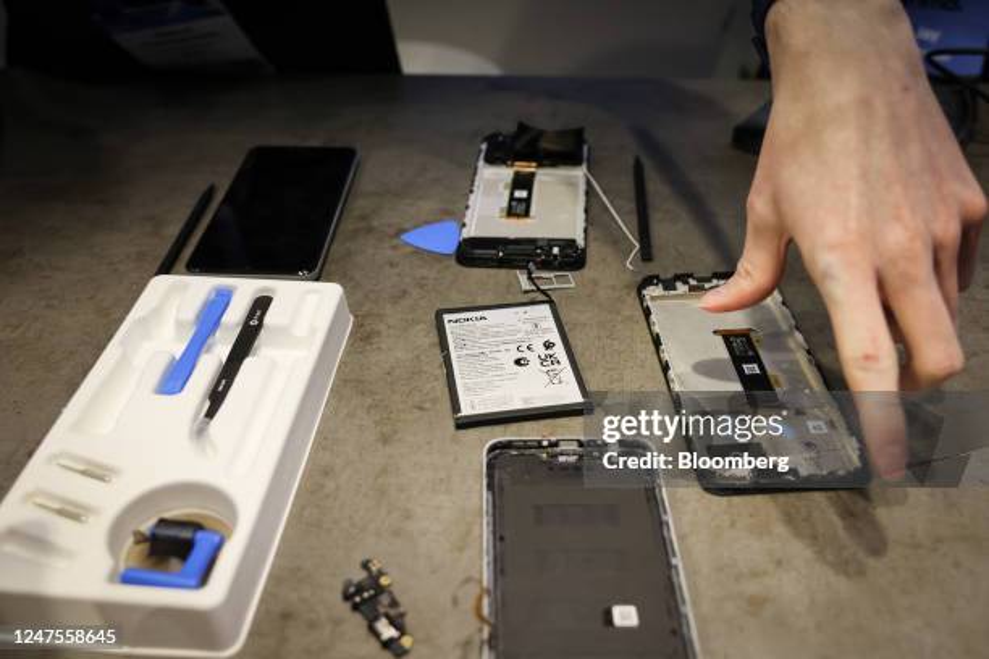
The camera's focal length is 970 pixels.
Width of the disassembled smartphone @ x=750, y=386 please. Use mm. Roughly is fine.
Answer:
About 78 mm.
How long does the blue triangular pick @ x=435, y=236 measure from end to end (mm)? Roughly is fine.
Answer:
About 35 mm.
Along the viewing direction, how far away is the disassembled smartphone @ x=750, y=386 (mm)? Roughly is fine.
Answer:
About 479 mm.
